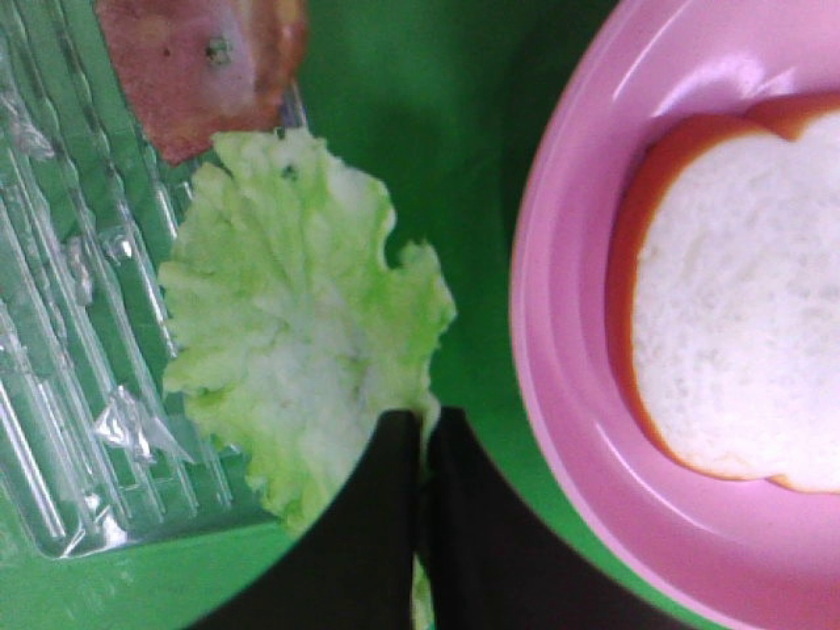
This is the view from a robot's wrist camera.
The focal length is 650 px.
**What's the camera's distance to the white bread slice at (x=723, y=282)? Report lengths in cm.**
15.5 cm

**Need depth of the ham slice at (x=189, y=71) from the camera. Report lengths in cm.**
16.2 cm

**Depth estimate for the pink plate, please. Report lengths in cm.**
18.5 cm

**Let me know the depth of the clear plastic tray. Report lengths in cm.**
19.7 cm

